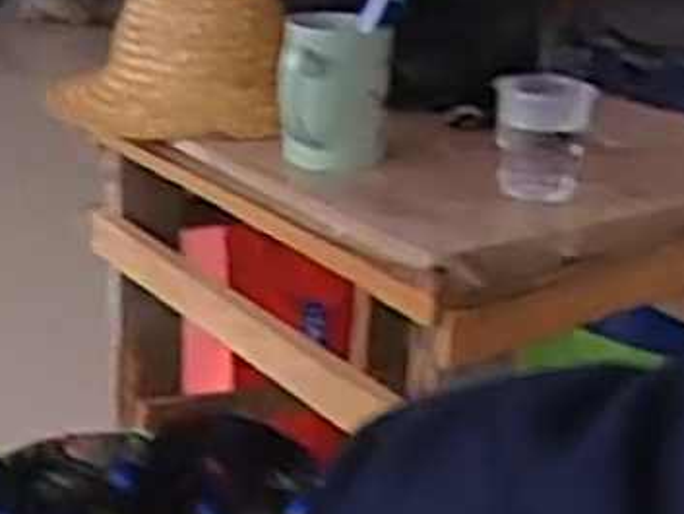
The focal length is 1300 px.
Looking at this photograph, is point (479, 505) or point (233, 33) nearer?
point (479, 505)

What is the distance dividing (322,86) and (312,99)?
0.02 meters

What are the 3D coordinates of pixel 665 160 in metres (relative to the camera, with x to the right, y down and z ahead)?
(0.243, -0.073, 0.994)

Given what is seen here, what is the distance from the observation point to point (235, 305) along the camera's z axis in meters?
1.03

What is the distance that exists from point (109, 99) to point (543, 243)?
445mm

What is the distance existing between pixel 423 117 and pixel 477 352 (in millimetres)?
293

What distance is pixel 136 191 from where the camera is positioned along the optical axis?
4.159ft

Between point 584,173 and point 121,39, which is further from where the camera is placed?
point 121,39

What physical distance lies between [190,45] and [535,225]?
371mm

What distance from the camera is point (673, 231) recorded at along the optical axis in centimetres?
95.6

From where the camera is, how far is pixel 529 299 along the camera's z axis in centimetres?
89.6

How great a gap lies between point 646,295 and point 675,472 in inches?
30.30

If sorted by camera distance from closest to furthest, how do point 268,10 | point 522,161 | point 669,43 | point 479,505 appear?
point 479,505, point 522,161, point 268,10, point 669,43

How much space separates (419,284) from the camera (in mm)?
844

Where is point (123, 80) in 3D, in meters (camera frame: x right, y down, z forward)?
(-0.192, -0.155, 1.136)

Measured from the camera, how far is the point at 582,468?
0.23 metres

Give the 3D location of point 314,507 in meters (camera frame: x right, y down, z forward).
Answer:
(-0.006, 0.053, 0.275)

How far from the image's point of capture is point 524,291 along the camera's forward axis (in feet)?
2.92

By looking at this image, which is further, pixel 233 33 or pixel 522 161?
pixel 233 33

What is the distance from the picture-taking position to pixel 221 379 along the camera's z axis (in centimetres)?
137.7

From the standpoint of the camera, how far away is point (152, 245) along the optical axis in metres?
1.20

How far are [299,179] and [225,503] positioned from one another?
2.308ft

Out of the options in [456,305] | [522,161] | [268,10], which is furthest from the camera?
[268,10]
